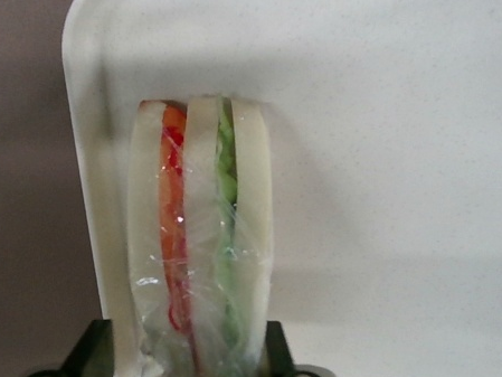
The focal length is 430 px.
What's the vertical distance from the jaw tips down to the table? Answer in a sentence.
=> I'd estimate 4.6 centimetres.
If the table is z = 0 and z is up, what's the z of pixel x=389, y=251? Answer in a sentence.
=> It's 0.0 centimetres up.
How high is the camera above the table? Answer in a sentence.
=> It's 17.3 centimetres up.
